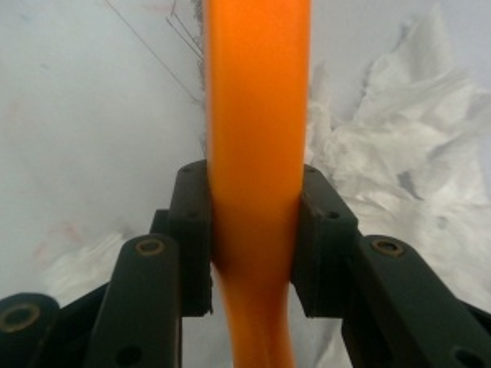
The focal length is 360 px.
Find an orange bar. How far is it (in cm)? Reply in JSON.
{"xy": [256, 2], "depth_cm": 7.2}
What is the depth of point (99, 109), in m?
0.187
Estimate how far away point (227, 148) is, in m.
0.081
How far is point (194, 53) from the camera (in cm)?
18.0
